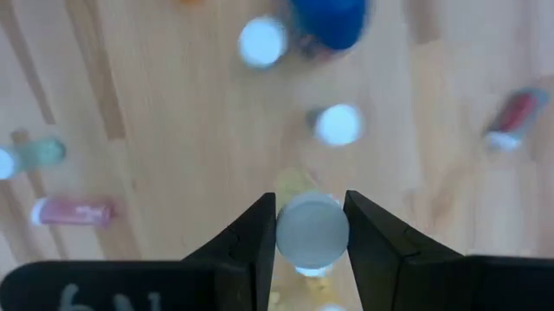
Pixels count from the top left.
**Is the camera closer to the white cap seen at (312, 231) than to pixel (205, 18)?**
Yes

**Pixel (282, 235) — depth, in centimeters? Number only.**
9.5

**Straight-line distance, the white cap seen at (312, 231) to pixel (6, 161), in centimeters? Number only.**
25.7

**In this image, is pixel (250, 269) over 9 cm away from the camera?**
No

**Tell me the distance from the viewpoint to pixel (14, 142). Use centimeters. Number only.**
27.3

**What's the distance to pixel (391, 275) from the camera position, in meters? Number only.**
0.067

